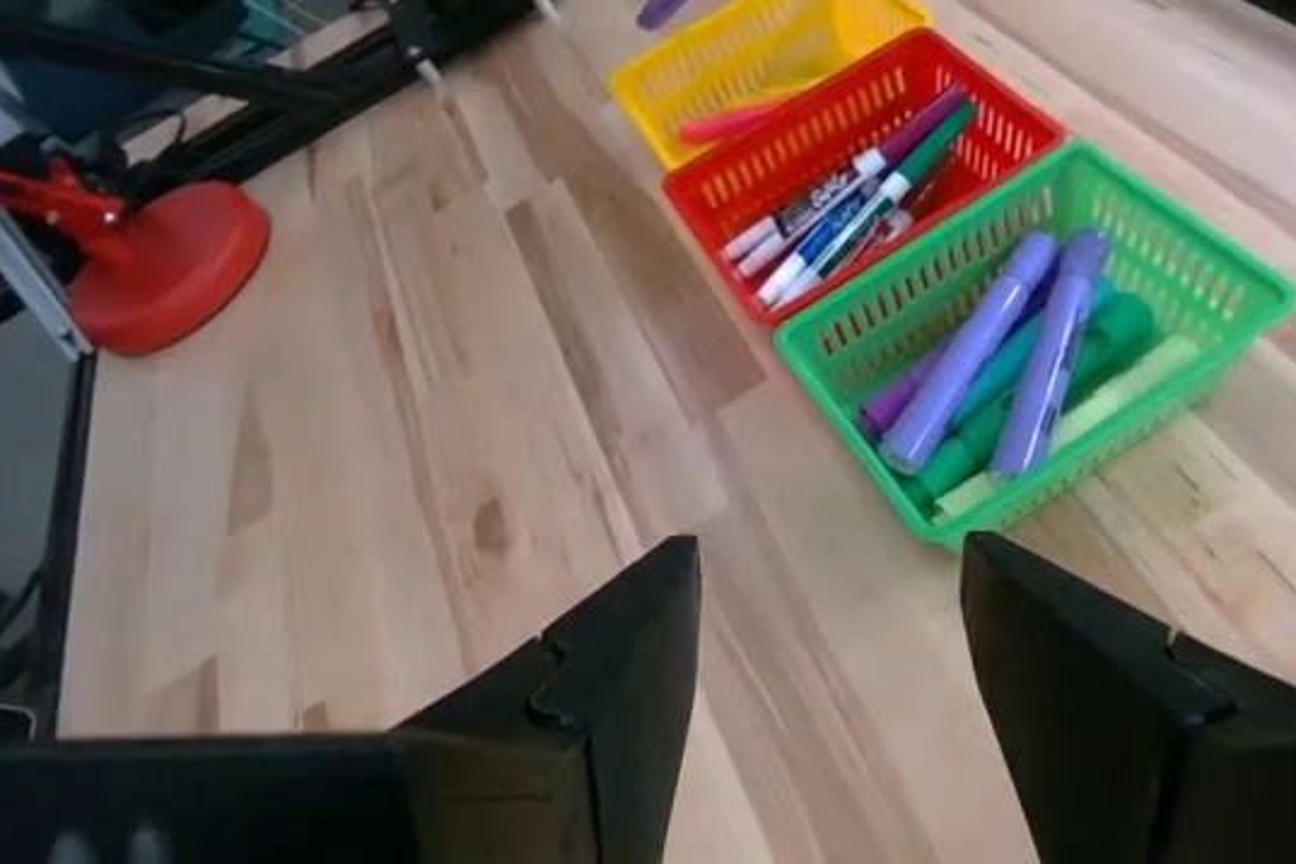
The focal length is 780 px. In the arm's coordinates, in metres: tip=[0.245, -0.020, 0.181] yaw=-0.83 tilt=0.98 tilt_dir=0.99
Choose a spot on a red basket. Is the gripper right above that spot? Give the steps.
Red basket: at (763, 165)
Where the gripper would land: (991, 777)
Gap right in the image ~ -0.064 m
Gap up in the image ~ 0.281 m
Image right, in the arm's axes = (cos(yaw), sin(yaw)) = (cos(-0.83), sin(-0.83)) = (0.675, -0.738)
Image up, in the arm's axes = (-sin(yaw), cos(yaw)) = (0.738, 0.675)
Move = gap right * image right + gap up * image up = -0.064 * (0.675, -0.738) + 0.281 * (0.738, 0.675) = (0.164, 0.237) m
Target = tip + move = (0.245, -0.020) + (0.164, 0.237) = (0.409, 0.217) m
Length of the move = sqrt(0.164**2 + 0.237**2) = 0.288 m
Lined up (within 0.02 m)? 0.288 >= 0.02, so no
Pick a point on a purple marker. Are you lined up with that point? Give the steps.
Purple marker: at (913, 438)
Where the gripper would land: (991, 777)
Gap right in the image ~ -0.009 m
Gap up in the image ~ 0.114 m
Image right, in the arm's axes = (cos(yaw), sin(yaw)) = (cos(-0.83), sin(-0.83)) = (0.675, -0.738)
Image up, in the arm's axes = (-sin(yaw), cos(yaw)) = (0.738, 0.675)
Move = gap right * image right + gap up * image up = -0.009 * (0.675, -0.738) + 0.114 * (0.738, 0.675) = (0.078, 0.084) m
Target = tip + move = (0.245, -0.020) + (0.078, 0.084) = (0.323, 0.064) m
Length of the move = sqrt(0.078**2 + 0.084**2) = 0.115 m
Lined up (within 0.02 m)? 0.115 >= 0.02, so no
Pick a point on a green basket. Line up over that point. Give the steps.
Green basket: at (1215, 293)
Where the gripper would land: (991, 777)
Gap right in the image ~ 0.106 m
Gap up in the image ~ 0.152 m
Image right, in the arm's axes = (cos(yaw), sin(yaw)) = (cos(-0.83), sin(-0.83)) = (0.675, -0.738)
Image up, in the arm's axes = (-sin(yaw), cos(yaw)) = (0.738, 0.675)
Move = gap right * image right + gap up * image up = 0.106 * (0.675, -0.738) + 0.152 * (0.738, 0.675) = (0.184, 0.024) m
Target = tip + move = (0.245, -0.020) + (0.184, 0.024) = (0.429, 0.004) m
Length of the move = sqrt(0.184**2 + 0.024**2) = 0.186 m
Lined up before moving (within 0.02 m)? 0.186 >= 0.02, so no
